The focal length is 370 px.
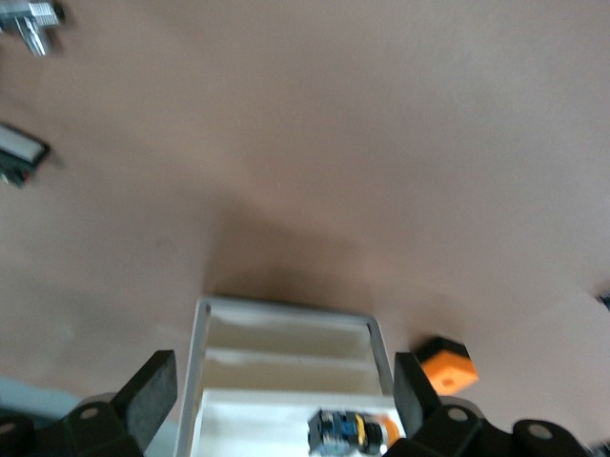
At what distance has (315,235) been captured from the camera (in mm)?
481

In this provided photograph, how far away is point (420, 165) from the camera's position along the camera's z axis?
1.364ft

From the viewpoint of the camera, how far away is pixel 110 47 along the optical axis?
32.2 centimetres

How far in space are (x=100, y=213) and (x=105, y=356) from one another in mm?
336

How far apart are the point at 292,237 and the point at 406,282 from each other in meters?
0.19

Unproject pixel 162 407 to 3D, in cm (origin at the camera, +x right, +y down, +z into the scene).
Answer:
(-5.4, 6.5, 13.7)

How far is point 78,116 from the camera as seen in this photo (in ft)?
1.19

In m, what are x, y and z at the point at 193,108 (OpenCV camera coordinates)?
(-0.113, -0.123, 0.362)

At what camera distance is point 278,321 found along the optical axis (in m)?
0.56

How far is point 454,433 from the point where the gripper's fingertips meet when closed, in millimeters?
84

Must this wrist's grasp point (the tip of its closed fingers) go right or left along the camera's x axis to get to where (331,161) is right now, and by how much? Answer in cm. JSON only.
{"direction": "right", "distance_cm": 3.6}

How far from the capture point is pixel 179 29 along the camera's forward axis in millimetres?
315

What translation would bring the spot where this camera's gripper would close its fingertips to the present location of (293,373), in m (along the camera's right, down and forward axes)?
(-0.011, 0.142, 0.369)

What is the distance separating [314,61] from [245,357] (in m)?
0.38

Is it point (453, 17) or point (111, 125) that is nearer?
point (453, 17)

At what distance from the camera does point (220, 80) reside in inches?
13.59

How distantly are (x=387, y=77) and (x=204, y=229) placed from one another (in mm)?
277

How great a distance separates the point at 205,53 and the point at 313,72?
0.10m

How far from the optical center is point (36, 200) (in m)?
0.42

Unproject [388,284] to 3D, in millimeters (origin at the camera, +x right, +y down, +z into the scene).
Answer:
(120, 77, 553)

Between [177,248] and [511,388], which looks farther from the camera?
[511,388]

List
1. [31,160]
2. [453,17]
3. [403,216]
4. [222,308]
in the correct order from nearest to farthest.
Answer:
1. [453,17]
2. [31,160]
3. [403,216]
4. [222,308]

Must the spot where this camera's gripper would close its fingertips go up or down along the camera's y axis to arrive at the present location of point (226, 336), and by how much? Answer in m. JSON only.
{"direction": "down", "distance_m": 0.090}

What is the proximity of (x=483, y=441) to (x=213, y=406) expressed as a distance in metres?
0.40

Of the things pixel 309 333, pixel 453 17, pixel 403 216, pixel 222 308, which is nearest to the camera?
pixel 453 17

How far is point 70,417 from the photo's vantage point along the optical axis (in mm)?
103
